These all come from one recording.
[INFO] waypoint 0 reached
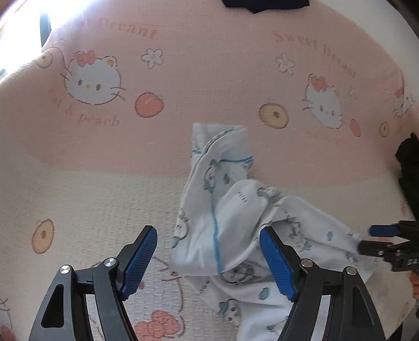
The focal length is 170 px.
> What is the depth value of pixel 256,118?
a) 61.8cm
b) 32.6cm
b
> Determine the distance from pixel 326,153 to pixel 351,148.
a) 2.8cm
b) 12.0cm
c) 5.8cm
b
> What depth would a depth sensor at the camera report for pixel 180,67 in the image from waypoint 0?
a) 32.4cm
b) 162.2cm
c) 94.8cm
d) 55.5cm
a
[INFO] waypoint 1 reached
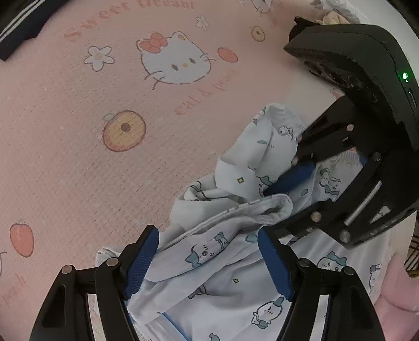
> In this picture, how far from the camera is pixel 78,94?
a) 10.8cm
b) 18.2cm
b
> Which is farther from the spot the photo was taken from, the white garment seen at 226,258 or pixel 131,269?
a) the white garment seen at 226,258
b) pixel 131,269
a
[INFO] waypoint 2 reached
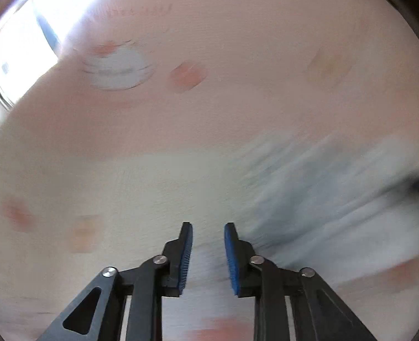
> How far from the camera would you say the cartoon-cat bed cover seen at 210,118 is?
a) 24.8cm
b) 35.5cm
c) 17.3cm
a
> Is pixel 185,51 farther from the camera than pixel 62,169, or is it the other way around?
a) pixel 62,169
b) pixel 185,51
b
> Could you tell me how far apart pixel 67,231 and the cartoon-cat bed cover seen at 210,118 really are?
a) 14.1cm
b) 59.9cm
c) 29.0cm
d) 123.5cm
c
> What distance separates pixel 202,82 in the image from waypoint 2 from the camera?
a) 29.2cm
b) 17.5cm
a
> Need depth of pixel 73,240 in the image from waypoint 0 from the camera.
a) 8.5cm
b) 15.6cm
b
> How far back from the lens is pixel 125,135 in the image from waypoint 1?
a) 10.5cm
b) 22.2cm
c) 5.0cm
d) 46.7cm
b
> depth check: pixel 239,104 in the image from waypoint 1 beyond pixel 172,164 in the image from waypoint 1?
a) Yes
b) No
a
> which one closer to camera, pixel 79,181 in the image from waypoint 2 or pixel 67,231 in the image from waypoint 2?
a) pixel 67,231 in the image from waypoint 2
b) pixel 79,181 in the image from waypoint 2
a
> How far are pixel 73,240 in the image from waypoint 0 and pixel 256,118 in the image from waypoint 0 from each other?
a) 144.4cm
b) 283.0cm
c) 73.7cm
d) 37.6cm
d
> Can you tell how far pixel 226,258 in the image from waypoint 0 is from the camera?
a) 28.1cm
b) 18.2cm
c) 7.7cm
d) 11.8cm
d
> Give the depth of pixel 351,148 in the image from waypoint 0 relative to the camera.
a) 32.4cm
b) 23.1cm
a
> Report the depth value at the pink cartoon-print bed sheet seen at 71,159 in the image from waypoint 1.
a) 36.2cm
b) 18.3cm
b
